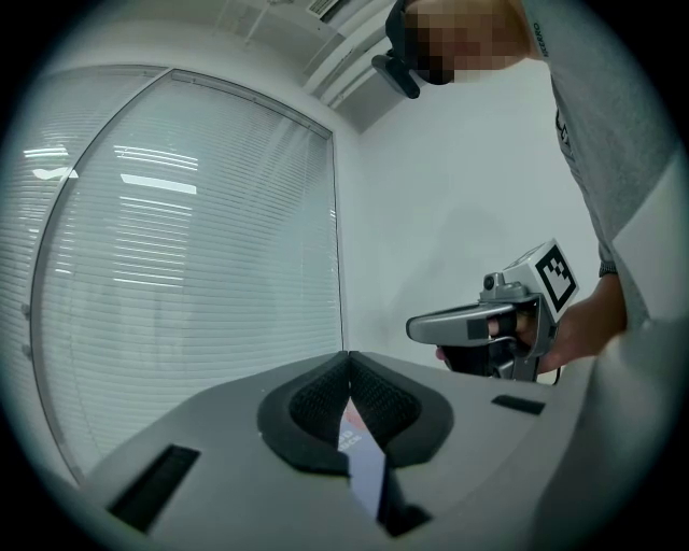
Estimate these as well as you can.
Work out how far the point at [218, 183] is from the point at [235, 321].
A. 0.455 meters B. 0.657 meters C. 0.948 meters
A
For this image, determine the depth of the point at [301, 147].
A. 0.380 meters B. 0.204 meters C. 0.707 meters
C
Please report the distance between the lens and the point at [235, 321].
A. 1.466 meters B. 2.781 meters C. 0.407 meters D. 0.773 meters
C
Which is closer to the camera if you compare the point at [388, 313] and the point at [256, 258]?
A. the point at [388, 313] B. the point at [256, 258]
B
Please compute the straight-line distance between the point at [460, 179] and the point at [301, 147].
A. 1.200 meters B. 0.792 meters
B
